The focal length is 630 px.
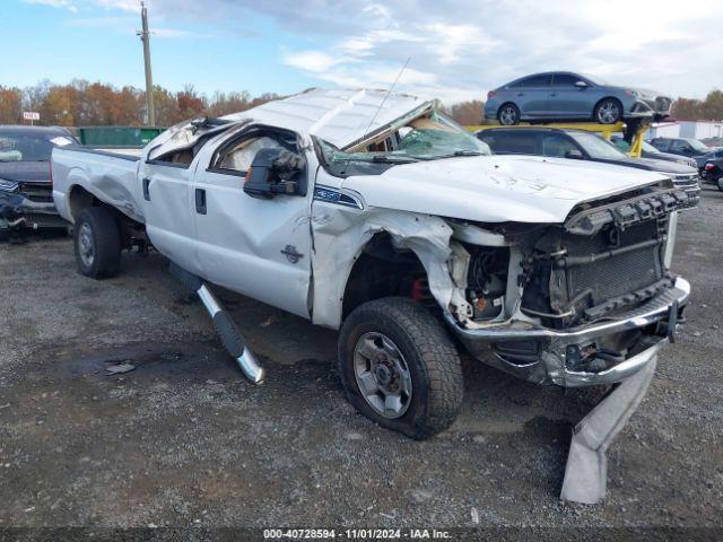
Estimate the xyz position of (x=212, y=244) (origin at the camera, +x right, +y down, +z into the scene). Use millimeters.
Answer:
(-1145, -205, 4883)

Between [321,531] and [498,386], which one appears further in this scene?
[498,386]

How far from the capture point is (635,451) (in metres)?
3.50

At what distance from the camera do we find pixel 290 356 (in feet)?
16.0

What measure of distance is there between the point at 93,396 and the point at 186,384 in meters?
0.59

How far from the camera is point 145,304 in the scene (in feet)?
20.3

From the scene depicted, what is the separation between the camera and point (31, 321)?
18.4 feet

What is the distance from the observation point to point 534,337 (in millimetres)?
3111

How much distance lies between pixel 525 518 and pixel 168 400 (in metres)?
2.32

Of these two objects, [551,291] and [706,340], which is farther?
[706,340]

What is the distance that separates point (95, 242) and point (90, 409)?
3273mm

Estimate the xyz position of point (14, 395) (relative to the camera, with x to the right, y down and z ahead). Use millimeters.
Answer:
(-2248, 808, 4098)

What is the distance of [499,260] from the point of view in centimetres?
341

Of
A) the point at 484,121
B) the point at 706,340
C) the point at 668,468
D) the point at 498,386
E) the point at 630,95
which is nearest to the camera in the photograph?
the point at 668,468

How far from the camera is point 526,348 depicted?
320 centimetres

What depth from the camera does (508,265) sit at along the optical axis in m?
3.30

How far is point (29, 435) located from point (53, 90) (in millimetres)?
68747

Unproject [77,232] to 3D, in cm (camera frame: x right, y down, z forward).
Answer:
(-314, -43, 700)

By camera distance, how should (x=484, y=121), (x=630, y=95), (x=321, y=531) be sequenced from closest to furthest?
(x=321, y=531) < (x=630, y=95) < (x=484, y=121)

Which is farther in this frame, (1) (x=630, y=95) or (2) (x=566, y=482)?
(1) (x=630, y=95)

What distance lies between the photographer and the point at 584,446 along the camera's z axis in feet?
11.0

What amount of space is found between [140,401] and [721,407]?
3.72 metres

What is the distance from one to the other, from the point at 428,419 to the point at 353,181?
1.42 m
